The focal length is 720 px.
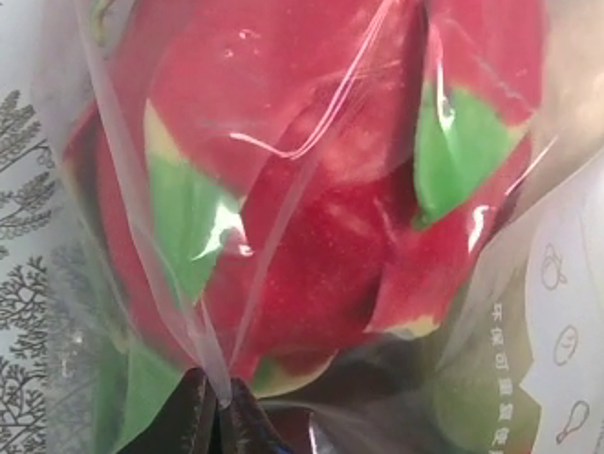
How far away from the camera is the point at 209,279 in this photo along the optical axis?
0.133m

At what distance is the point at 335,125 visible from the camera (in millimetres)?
131

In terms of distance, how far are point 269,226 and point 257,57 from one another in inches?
1.18

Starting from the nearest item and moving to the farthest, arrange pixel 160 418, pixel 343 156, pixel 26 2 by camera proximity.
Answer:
pixel 160 418
pixel 343 156
pixel 26 2

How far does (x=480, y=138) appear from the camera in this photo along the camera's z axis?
0.135 m

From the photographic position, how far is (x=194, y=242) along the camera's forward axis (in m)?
0.132

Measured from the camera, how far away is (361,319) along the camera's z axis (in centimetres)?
14.1

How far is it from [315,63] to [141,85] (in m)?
0.034

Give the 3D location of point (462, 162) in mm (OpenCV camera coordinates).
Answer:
(29, -11, 135)

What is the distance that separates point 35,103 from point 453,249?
112 millimetres

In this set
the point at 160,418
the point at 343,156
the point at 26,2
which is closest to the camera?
the point at 160,418

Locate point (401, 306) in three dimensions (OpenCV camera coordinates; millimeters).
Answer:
(19, 16, 142)

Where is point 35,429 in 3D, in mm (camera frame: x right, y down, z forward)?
(-78, 59, 200)

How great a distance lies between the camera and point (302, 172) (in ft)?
0.428

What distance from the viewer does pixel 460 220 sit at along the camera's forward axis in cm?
14.1

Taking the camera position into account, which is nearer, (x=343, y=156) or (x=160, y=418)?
(x=160, y=418)

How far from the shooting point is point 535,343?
16.6cm

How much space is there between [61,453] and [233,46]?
0.137 meters

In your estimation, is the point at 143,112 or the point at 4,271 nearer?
the point at 143,112

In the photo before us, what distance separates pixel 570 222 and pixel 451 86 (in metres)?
0.054

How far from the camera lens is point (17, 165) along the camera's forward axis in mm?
185

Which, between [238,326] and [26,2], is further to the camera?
[26,2]

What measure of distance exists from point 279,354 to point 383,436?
0.054m
